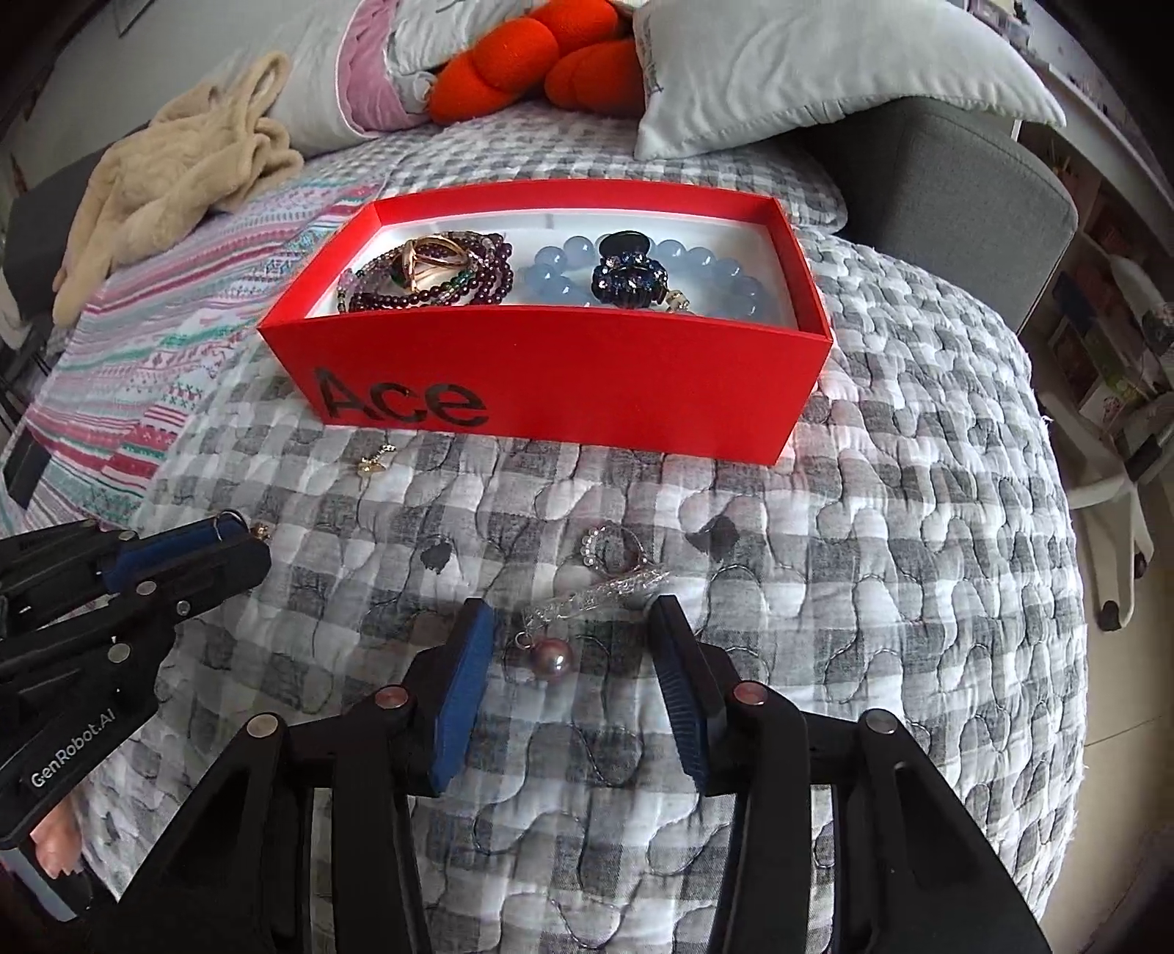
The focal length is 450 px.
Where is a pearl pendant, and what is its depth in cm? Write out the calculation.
Location: (552, 657)
Edge pixels: (529, 660), (573, 657)
Size in pixels = sqrt((573 - 529)^2 + (660 - 657)^2) = 44 px
Real size ≈ 1.2 cm
Distance = focal length * real size / size in pixels = 450 * 1.2 / 44 = 12.3 cm
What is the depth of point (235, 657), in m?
0.118
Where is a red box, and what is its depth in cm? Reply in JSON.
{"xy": [670, 382], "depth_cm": 12.1}
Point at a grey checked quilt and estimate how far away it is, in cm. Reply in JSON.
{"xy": [899, 564], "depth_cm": 12.2}
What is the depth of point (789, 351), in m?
0.101
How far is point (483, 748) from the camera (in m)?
0.106
